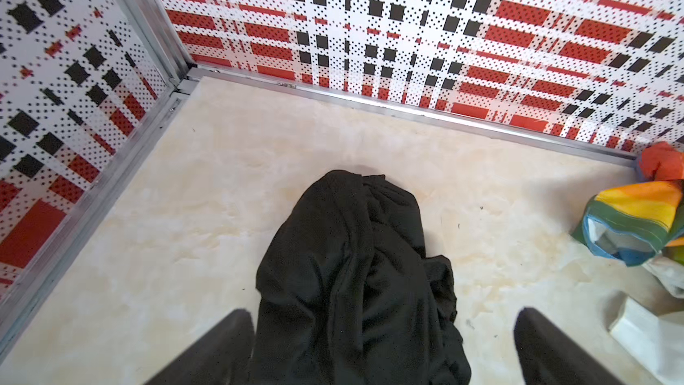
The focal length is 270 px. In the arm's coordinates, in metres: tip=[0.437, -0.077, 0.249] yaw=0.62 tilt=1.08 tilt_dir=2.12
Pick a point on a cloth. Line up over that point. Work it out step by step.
Cloth: at (351, 264)
Spot straight below the gripper: (357, 355)
Offset right in the picture: about -0.008 m
Offset up in the picture: about 0.065 m
Picture right, in the arm's axes = (cos(yaw), sin(yaw)) = (cos(0.62), sin(0.62)) = (0.814, 0.581)
Picture up, in the arm's axes = (-sin(yaw), cos(yaw)) = (-0.581, 0.814)
Move = offset right * picture right + offset up * picture up = -0.008 * (0.814, 0.581) + 0.065 * (-0.581, 0.814) = (-0.044, 0.048) m
New position = tip + move = (0.437, -0.077) + (-0.044, 0.048) = (0.393, -0.029) m
Length of the move = sqrt((-0.044)^2 + 0.048^2) = 0.065 m
Lined up already (within 0.02 m)? 0.065 >= 0.02, so no
